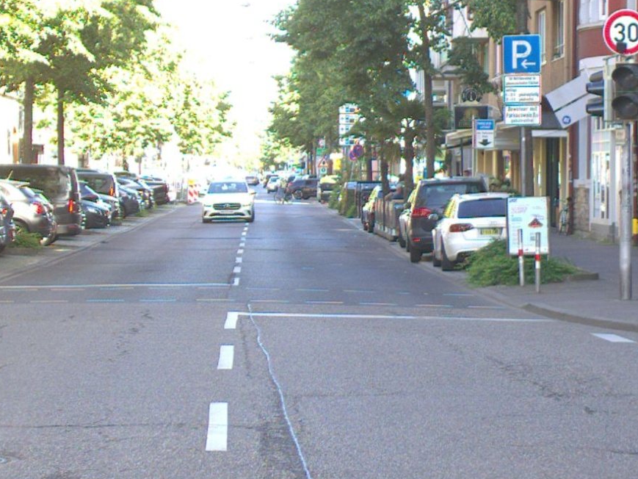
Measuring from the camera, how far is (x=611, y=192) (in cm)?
6268

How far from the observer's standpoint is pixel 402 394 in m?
17.4

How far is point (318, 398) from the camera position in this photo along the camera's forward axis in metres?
17.1

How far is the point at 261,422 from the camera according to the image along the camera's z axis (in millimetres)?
15289

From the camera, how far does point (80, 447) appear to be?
13848 mm

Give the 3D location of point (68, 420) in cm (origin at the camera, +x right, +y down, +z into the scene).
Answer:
(-153, 110, 1540)

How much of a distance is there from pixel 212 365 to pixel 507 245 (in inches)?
843

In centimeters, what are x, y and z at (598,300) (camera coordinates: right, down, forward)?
(349, 75, 3146)

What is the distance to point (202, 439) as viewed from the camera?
14.4 metres

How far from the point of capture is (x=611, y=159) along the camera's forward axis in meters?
62.5

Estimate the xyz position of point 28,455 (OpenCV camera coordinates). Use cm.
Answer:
(-157, 116, 1363)

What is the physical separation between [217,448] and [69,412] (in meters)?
2.25

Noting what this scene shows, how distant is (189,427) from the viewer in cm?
1499

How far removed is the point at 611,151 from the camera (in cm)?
6255
